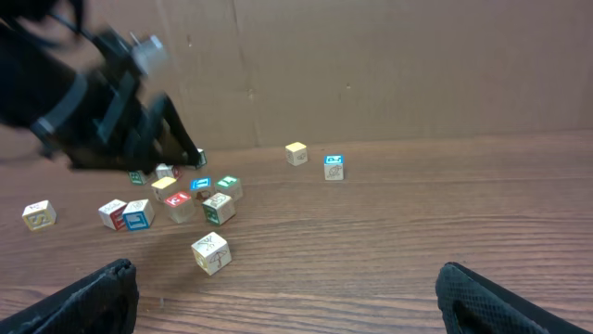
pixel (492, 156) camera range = 20 in
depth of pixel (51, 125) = 9 in
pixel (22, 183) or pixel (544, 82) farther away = pixel (22, 183)
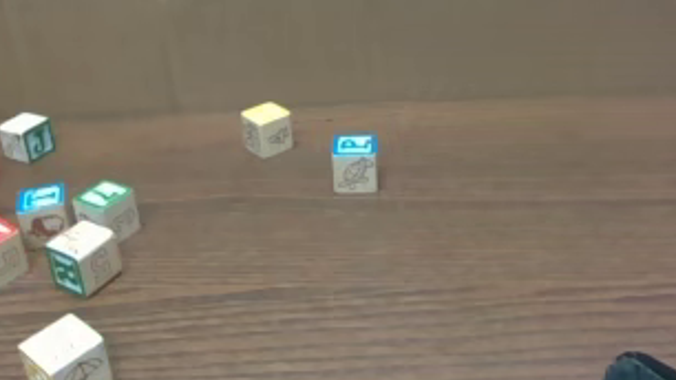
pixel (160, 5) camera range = 24 in
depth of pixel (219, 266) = 17 in
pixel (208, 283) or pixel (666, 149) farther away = pixel (666, 149)
